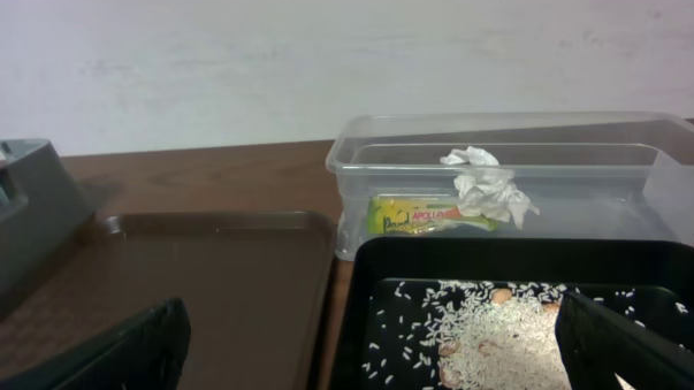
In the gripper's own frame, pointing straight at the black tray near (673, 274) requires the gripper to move down.
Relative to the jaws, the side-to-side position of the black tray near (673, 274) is 0.246 metres right.
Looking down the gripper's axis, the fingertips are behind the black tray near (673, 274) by 0.171 metres.
